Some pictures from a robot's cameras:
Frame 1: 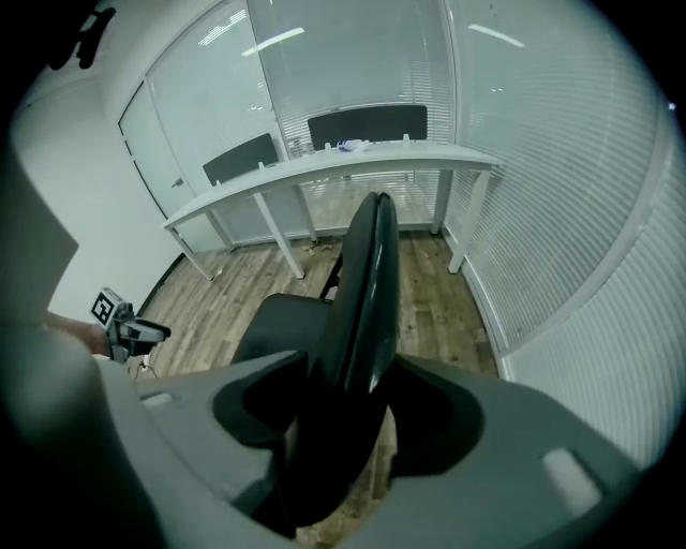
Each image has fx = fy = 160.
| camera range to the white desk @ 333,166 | 23.7 inches |
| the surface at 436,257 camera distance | 44.5 inches |
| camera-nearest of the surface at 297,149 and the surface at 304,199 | the surface at 297,149 |
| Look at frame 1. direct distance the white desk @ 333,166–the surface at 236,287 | 51.0 inches |
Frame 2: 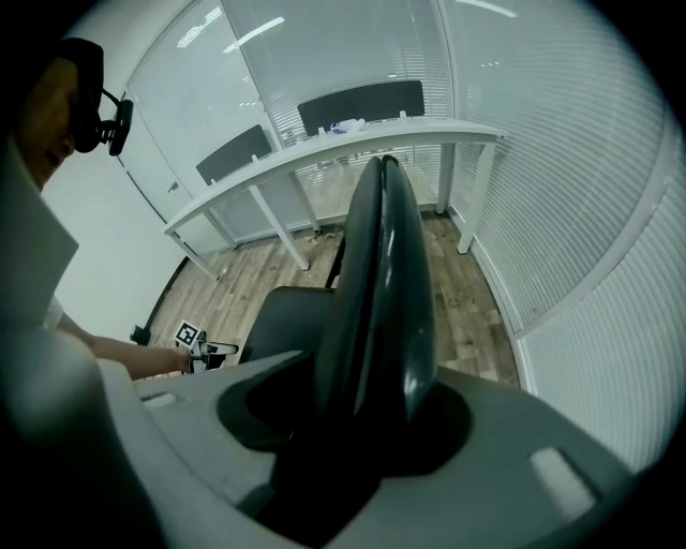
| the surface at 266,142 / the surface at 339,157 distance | 32.2 inches |
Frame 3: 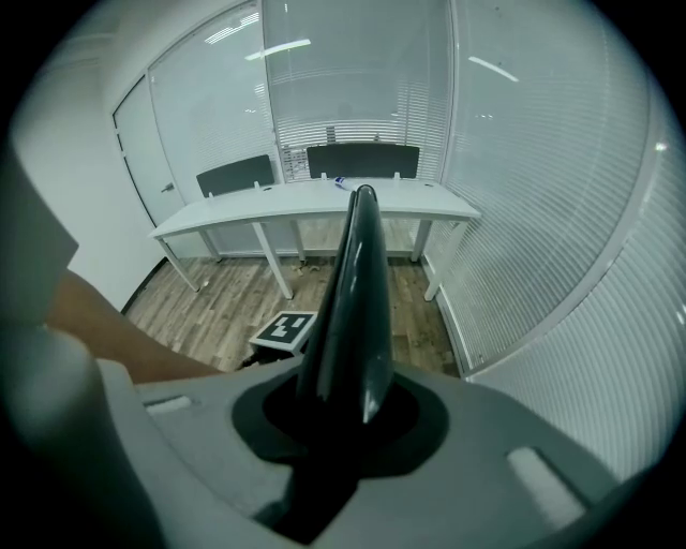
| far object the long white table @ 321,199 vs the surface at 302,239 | the surface at 302,239 |
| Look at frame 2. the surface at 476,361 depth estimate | 22.3 inches |
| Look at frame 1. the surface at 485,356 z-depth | 24.4 inches |
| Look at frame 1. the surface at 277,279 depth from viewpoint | 50.0 inches |
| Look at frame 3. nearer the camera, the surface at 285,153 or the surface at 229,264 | the surface at 285,153 |
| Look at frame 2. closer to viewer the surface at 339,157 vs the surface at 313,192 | the surface at 339,157 |
